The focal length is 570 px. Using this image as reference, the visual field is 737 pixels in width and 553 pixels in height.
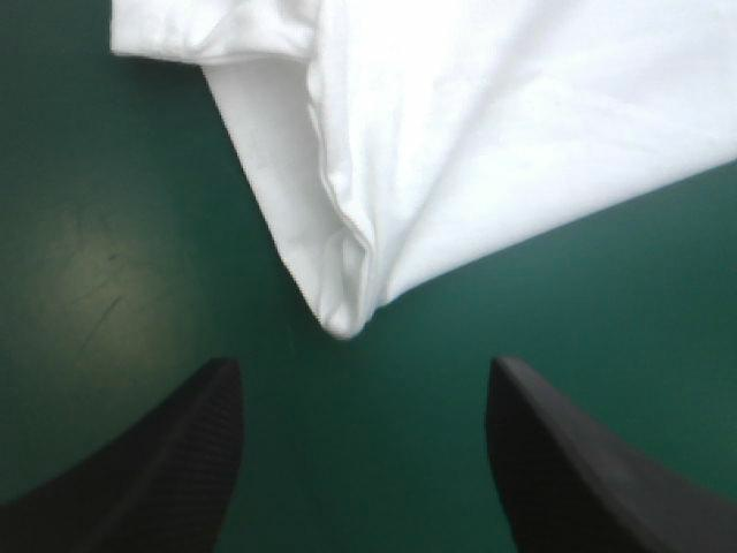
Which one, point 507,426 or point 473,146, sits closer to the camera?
point 507,426

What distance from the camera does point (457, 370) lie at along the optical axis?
0.662 ft

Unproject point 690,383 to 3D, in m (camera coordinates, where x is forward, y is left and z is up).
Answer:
(0.208, -0.118, -0.049)

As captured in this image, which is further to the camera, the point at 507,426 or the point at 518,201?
the point at 518,201

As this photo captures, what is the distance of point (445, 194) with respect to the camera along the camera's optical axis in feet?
0.60

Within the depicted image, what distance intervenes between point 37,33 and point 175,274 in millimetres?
83

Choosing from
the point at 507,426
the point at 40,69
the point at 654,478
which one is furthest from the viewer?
the point at 40,69

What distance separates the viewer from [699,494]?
0.07 meters

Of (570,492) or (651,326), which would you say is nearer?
(570,492)

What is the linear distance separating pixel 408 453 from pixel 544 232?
92 millimetres

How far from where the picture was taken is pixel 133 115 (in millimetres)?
180

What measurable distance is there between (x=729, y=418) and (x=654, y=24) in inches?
5.67

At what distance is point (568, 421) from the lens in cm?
9.0

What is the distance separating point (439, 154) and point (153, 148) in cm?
9.0

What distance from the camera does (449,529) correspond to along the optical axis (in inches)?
8.40

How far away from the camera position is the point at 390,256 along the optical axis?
0.17 m

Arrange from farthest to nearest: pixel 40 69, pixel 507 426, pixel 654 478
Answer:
pixel 40 69 → pixel 507 426 → pixel 654 478

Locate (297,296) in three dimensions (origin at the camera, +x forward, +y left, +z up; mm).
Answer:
(194, 23, -17)

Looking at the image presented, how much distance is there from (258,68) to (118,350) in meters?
0.10

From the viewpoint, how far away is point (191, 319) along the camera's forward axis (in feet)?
0.63

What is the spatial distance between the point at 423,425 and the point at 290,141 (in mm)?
110

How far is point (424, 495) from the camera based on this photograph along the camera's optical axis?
0.690 feet

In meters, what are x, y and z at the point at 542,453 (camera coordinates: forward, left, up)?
(0.090, -0.028, -0.032)
